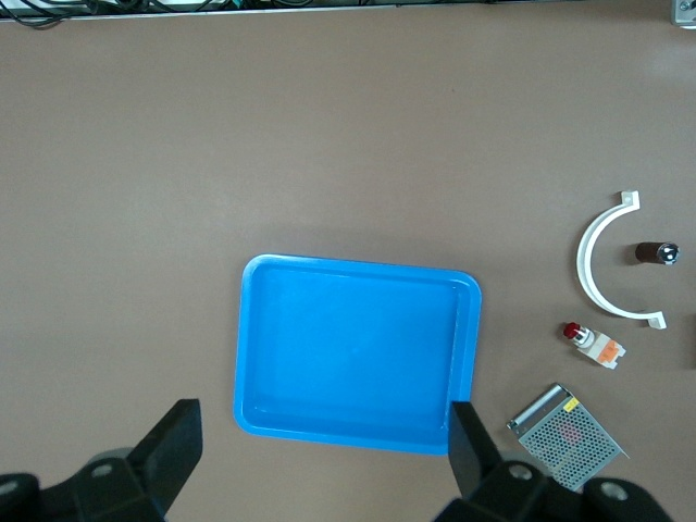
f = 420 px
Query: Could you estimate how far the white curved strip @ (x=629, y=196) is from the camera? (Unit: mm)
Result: about 577 mm
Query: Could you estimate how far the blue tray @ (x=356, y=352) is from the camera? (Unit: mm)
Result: about 620 mm
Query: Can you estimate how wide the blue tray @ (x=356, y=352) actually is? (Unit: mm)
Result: about 333 mm
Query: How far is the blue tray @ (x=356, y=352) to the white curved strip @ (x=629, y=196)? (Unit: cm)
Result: about 44.0 cm
